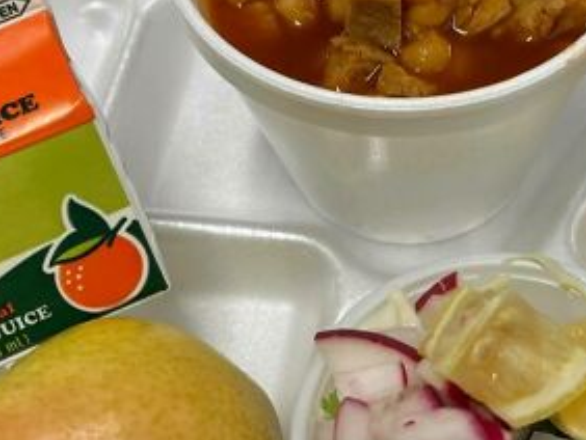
Query: Looking at the lemon wedge at pixel <508, 353>, how wide is it, in inches?
Result: 0.8 inches.
